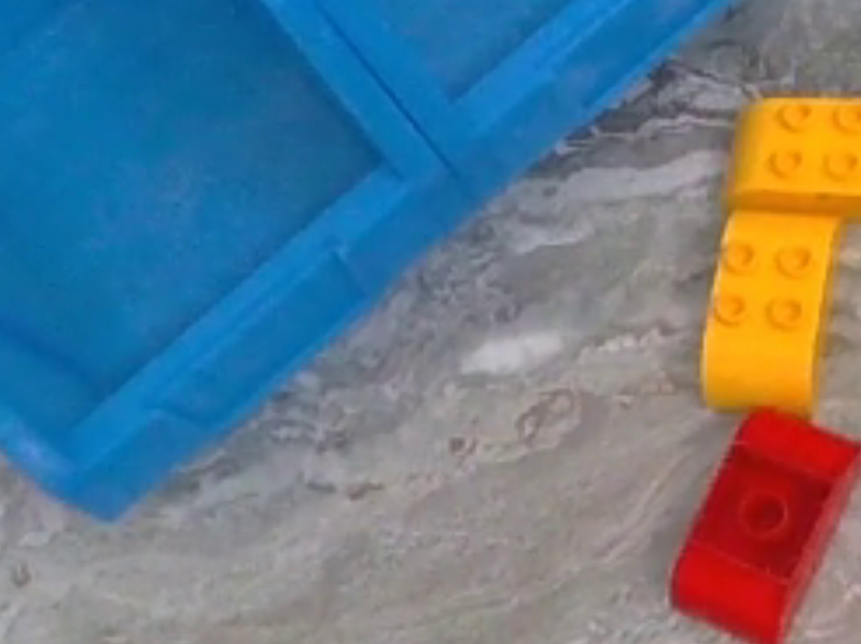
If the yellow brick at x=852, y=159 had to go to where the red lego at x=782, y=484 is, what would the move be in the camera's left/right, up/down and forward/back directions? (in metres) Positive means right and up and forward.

(-0.026, -0.092, -0.029)

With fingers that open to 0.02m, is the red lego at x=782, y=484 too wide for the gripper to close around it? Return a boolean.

True

